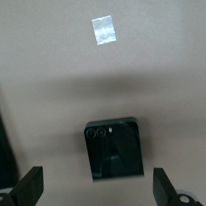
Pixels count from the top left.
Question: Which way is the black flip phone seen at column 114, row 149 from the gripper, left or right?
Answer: Going by the photo, right.

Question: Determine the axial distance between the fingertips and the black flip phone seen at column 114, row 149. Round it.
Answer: The black flip phone seen at column 114, row 149 is 7 cm ahead.

